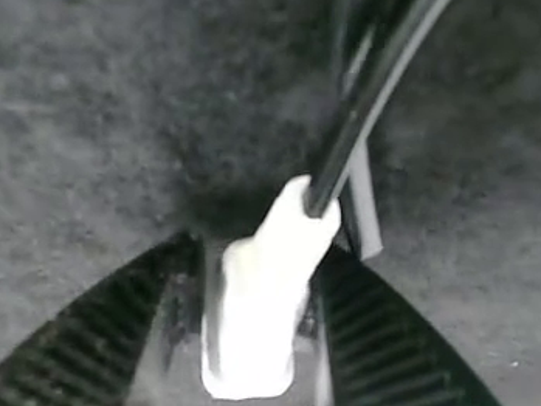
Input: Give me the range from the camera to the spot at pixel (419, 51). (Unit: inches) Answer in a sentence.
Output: Seen from the camera, the spot at pixel (419, 51) lies at a depth of 3.3 in.
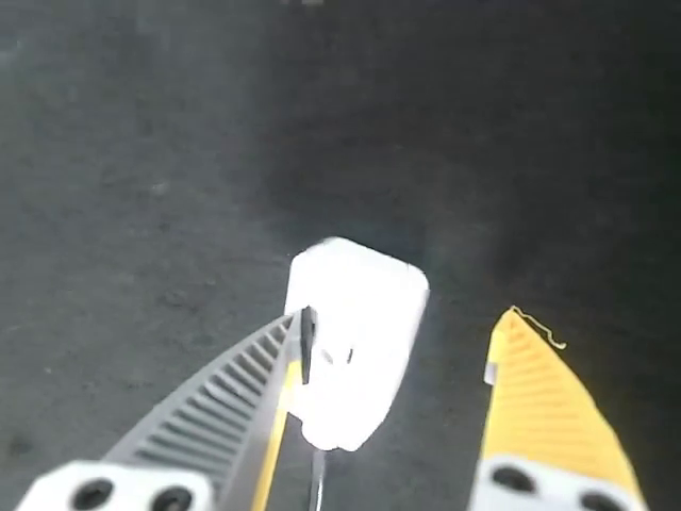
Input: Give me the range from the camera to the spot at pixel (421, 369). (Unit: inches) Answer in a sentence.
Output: Seen from the camera, the spot at pixel (421, 369) lies at a depth of 5.7 in.
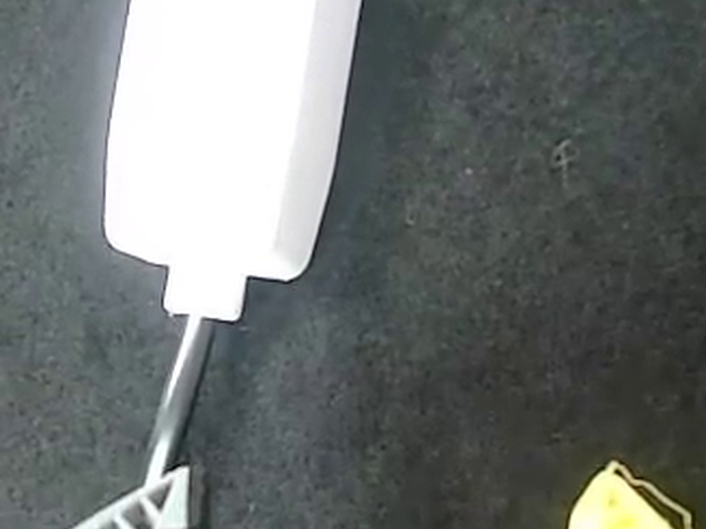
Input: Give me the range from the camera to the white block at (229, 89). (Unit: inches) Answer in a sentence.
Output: Seen from the camera, the white block at (229, 89) lies at a depth of 5.5 in.
